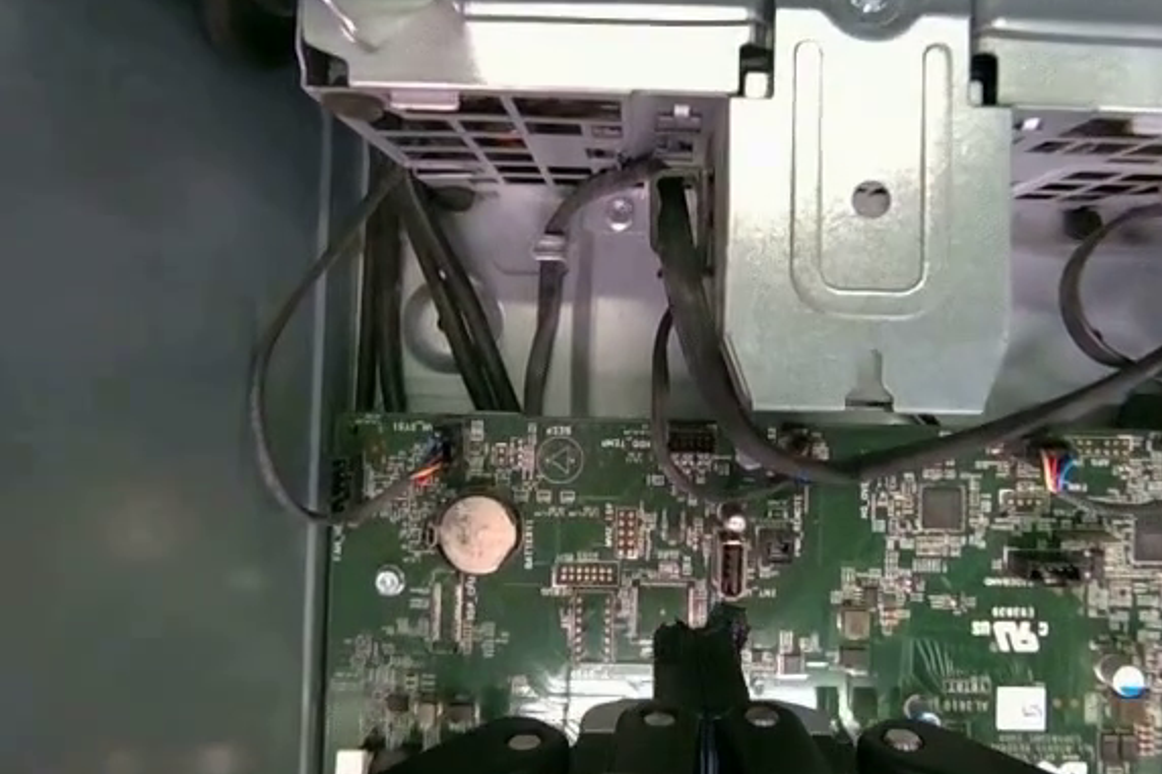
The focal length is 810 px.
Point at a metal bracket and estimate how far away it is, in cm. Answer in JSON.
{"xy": [864, 179], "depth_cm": 13.6}
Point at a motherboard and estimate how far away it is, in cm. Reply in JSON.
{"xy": [941, 596], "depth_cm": 21.6}
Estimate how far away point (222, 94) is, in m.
0.159
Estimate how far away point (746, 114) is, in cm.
13.7
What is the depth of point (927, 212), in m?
0.136
